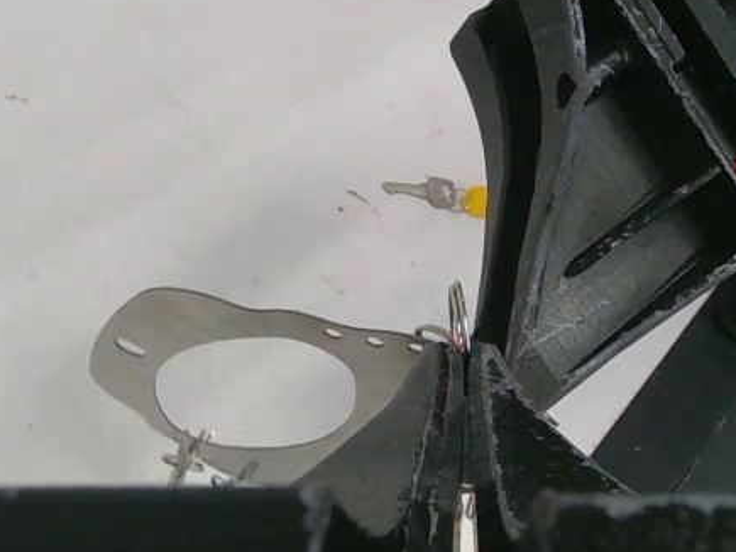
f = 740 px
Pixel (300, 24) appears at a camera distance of 504 mm.
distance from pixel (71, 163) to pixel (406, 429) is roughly 380 mm
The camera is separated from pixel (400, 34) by 525 mm.
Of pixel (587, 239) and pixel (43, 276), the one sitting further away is pixel (43, 276).
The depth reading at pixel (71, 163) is 429 mm.
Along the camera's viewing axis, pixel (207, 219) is 436 mm out.
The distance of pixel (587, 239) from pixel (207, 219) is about 305 mm.
